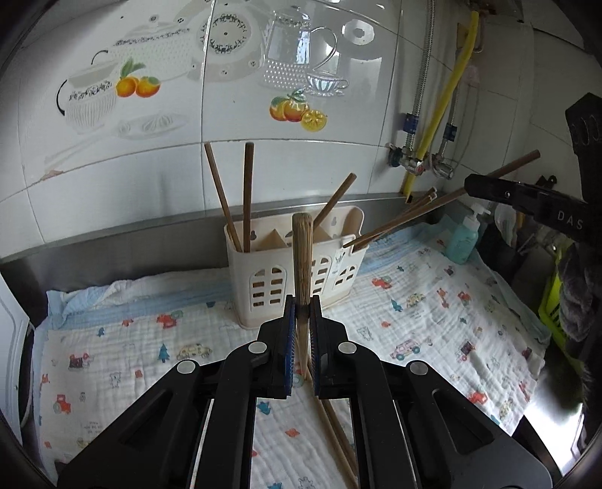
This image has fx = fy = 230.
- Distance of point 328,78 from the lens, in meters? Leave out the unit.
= 0.299
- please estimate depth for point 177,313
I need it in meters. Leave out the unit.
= 0.301
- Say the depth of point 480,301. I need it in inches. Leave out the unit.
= 15.6
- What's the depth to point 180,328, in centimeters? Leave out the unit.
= 28.1
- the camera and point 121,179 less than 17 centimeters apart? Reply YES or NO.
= NO.
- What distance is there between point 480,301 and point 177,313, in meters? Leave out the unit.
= 0.594
